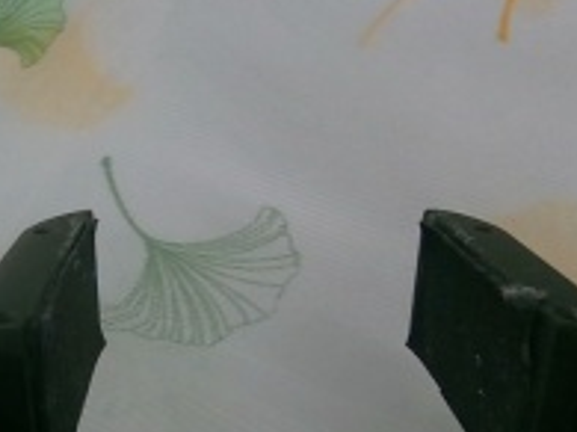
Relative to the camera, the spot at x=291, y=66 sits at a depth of 17.8 centimetres.
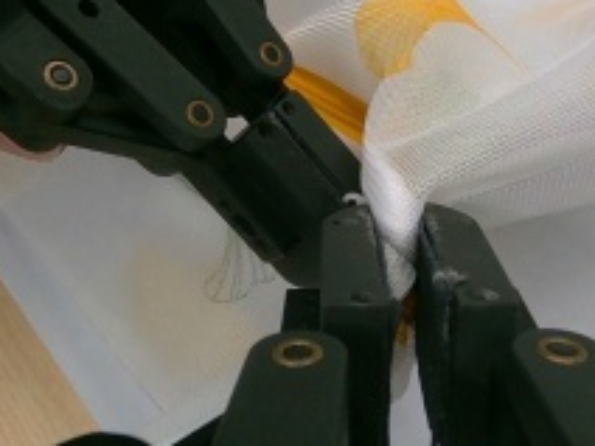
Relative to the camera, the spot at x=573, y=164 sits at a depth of 12.2 centimetres.
